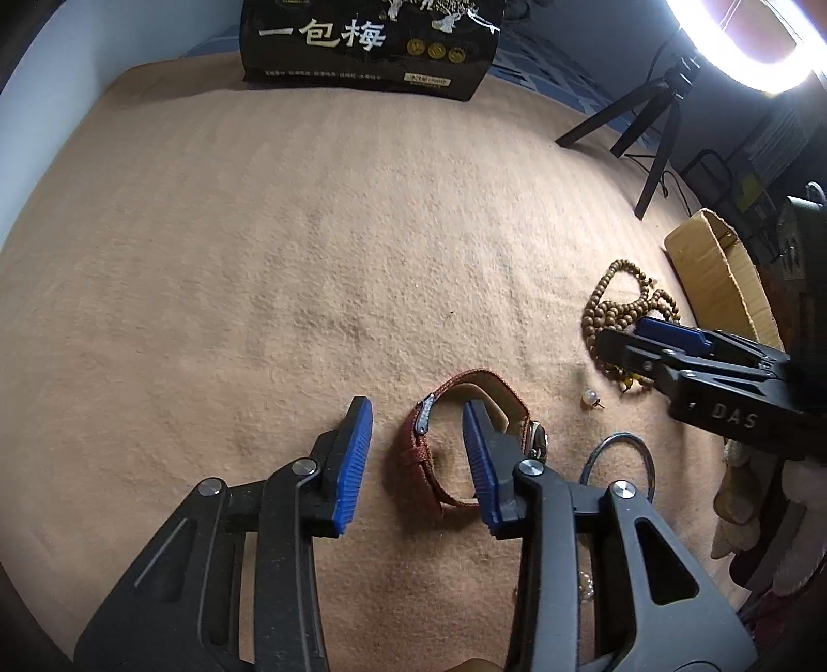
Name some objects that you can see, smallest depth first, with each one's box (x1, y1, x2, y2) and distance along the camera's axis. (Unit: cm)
- brown leather strap watch: [400, 369, 547, 512], 12.5 cm
- dark round bangle: [579, 432, 655, 503], 14.7 cm

